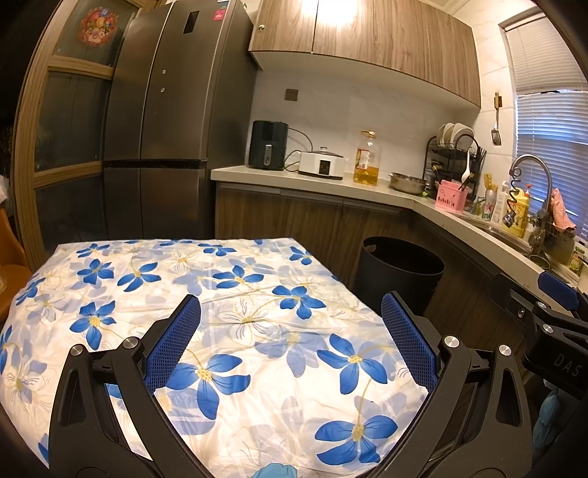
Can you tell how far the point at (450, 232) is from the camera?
~65.4 cm
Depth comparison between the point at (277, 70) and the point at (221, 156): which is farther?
The point at (277, 70)
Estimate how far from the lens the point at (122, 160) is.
~88.6 cm
